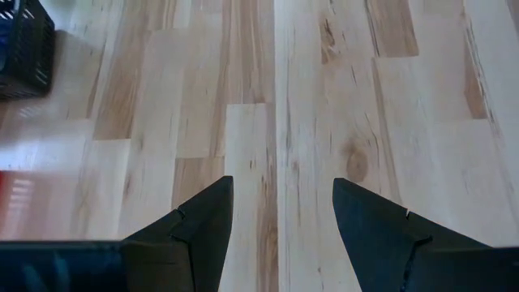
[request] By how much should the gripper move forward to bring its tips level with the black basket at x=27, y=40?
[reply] 16.1cm
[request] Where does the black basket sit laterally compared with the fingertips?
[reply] left: 22.5cm
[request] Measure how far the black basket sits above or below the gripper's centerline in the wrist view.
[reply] up: 6.7cm
